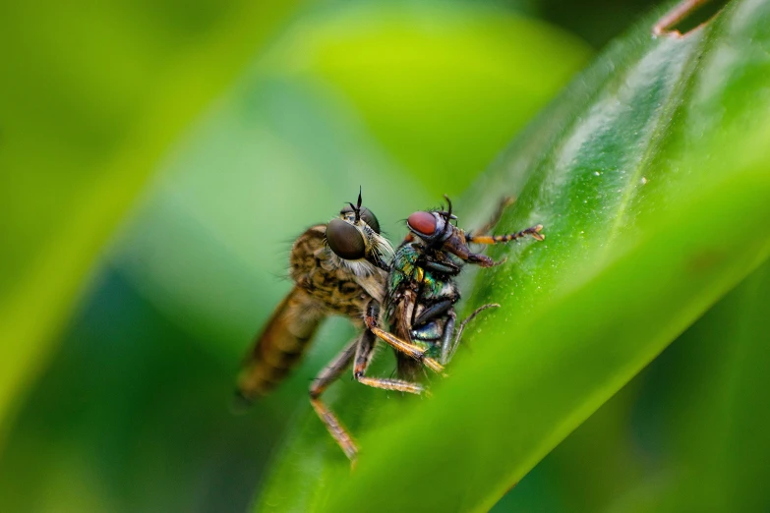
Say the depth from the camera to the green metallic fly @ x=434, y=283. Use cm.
roughly 5.6 centimetres
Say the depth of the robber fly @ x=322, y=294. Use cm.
roughly 6.2 centimetres
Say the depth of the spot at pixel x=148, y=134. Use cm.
roughly 5.0 centimetres
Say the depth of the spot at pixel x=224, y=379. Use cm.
roughly 7.5 centimetres
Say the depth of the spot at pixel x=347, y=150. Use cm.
roughly 7.3 centimetres
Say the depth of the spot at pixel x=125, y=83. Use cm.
roughly 4.9 centimetres
